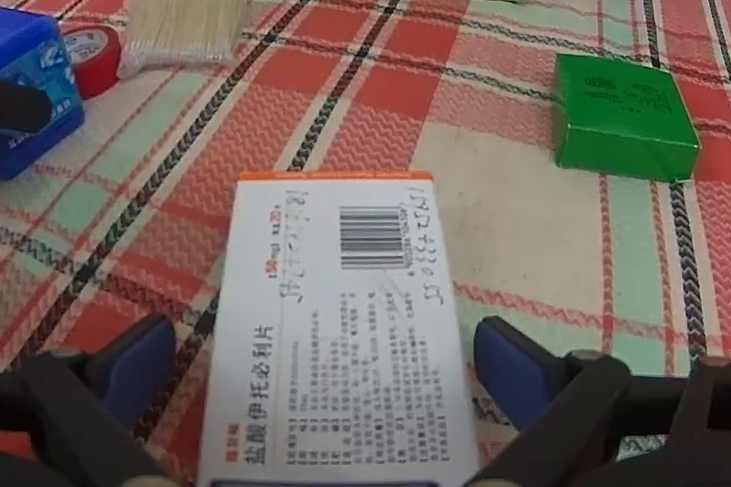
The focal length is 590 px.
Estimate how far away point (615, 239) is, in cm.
19.6
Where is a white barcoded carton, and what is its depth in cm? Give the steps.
Location: (339, 361)
Edges: (214, 336), (459, 336)
Size in pixels = 459 - 214 = 245 px
True size ~ 6.5 cm
Distance from the camera = focal length * true size / size in pixels = 590 * 6.5 / 245 = 15.7 cm
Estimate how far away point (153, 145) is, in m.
0.243
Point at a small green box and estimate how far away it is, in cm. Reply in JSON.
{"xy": [620, 119], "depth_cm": 21.7}
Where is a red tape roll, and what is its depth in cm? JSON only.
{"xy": [92, 47], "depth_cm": 28.2}
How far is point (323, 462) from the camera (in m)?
0.124
